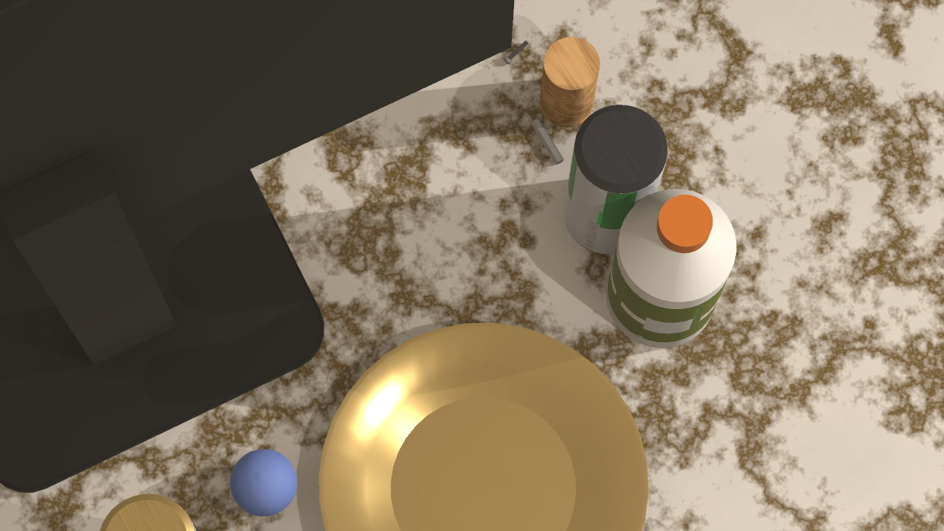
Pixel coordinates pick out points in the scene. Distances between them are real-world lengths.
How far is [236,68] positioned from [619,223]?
0.305 meters

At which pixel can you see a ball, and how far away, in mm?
(263,482), 1359 mm

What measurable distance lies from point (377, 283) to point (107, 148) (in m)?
0.299

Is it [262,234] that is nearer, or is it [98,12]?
[98,12]

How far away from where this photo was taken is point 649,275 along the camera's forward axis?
1310 mm

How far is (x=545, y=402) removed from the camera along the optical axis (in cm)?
140.6

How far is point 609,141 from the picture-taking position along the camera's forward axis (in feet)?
4.323

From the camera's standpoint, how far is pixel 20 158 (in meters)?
1.128

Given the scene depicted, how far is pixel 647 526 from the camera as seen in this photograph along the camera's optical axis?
4.572ft

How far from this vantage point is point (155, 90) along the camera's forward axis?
113.1 centimetres

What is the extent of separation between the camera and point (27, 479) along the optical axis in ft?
4.554

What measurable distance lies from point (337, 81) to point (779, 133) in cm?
34.7

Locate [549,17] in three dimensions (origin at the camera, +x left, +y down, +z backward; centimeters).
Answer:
(-5.0, -15.8, -148.1)

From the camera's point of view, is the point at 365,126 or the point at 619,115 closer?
the point at 619,115

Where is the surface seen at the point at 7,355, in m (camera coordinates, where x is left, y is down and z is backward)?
(0.281, 0.054, -1.408)

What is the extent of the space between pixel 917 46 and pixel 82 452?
1.905 ft

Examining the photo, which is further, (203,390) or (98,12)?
(203,390)

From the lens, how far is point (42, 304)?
55.79 inches

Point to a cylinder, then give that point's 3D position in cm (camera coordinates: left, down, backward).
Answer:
(568, 82), at (-5.8, -11.0, -139.6)
